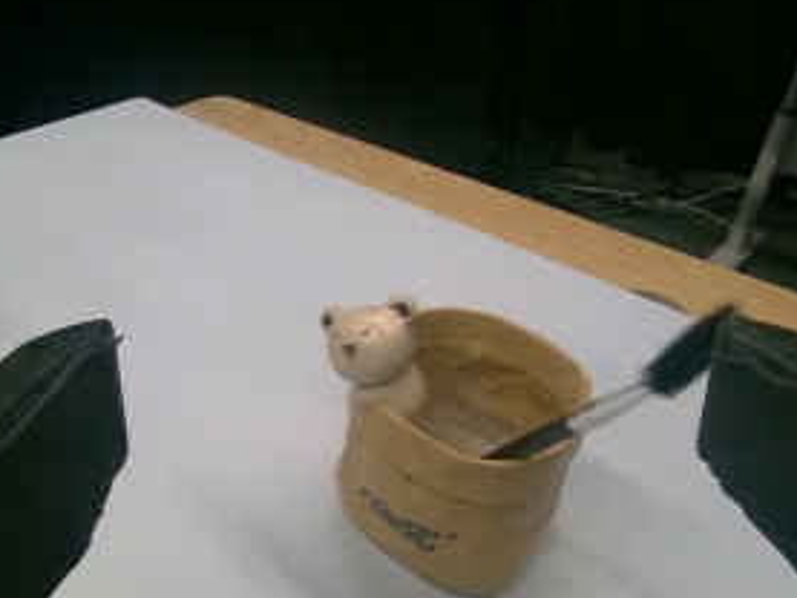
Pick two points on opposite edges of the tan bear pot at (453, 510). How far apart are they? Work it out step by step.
Real span ≈ 9.4 cm
Opposite edges: (403, 560), (520, 326)
Span in pixels = √((520 − 403)² + (560 − 326)²) = 262 px
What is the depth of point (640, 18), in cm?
180.8
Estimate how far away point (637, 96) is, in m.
1.946
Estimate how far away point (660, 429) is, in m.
0.290
